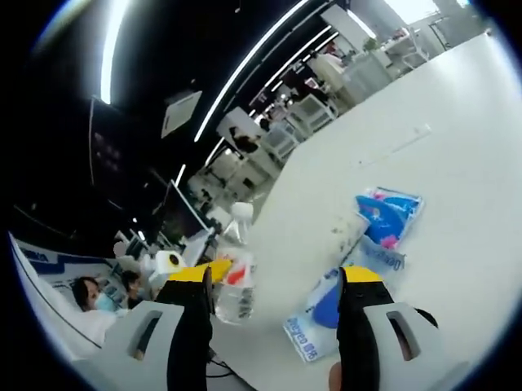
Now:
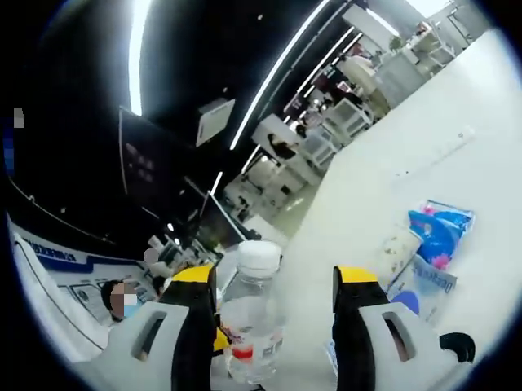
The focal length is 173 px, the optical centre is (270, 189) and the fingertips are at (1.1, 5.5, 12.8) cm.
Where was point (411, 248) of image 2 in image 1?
[358, 229]
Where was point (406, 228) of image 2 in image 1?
[355, 212]
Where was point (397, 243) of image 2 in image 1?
[343, 223]
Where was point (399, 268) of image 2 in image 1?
[347, 247]
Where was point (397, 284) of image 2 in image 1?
[347, 262]
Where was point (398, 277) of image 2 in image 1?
[347, 256]
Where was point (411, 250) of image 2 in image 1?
[358, 231]
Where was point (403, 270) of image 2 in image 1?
[352, 249]
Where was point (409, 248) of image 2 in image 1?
[356, 229]
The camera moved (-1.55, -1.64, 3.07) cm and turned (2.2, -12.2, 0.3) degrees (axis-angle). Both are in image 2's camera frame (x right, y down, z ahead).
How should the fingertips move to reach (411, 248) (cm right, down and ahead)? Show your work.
Match in image 1: (358, 229)
Lens distortion: too large to triangulate
Estimated depth: about 18.0 cm
Right of the camera: about 20.7 cm
Down from the camera: about 8.7 cm
Offset = (right, down, depth) - fingertips = (20.7, 8.7, 18.0) - (1.1, 5.5, 12.8) = (19.6, 3.2, 5.2) cm
Would closing now pinch that exact spot? no
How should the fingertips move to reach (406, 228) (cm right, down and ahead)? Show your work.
Match in image 1: (355, 212)
Lens distortion: too large to triangulate
Estimated depth: about 19.8 cm
Right of the camera: about 20.6 cm
Down from the camera: about 5.9 cm
Offset = (right, down, depth) - fingertips = (20.6, 5.9, 19.8) - (1.1, 5.5, 12.8) = (19.5, 0.4, 7.0) cm
Would closing now pinch that exact spot? no
